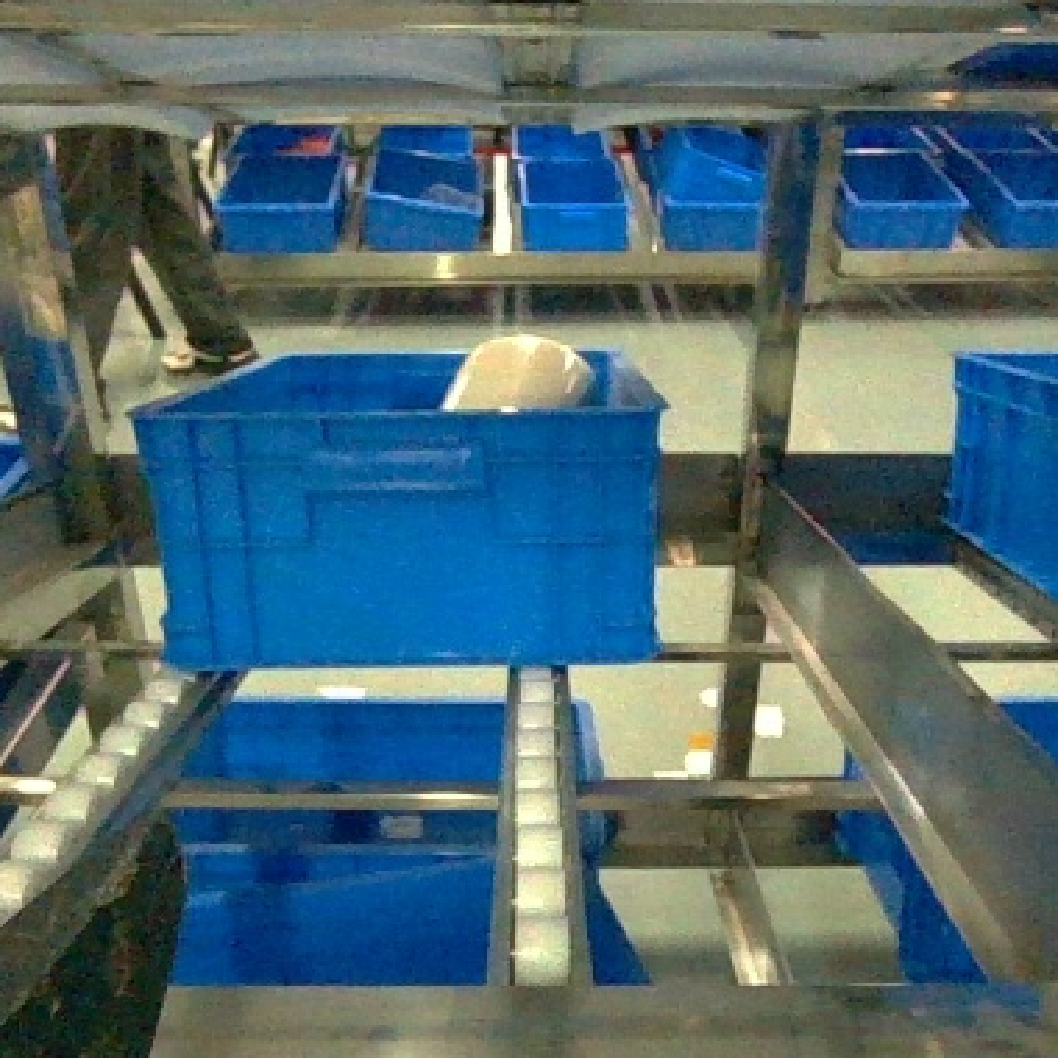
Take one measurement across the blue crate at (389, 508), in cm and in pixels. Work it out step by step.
Real size: about 29.9 cm
Opposite edges: (158, 512), (656, 505)
Size in the image = sqrt((656 - 158)^2 + (512 - 505)^2) = 498 px
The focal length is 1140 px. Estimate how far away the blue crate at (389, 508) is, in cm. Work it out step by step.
Depth = focal length * real size / size in the image = 1140 * 29.9 / 498 = 68.4 cm
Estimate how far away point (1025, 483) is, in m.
0.88
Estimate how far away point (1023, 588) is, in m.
0.91
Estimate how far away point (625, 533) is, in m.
0.69
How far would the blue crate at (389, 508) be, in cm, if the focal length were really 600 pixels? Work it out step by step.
Depth = focal length * real size / size in the image = 600 * 29.9 / 498 = 36.0 cm
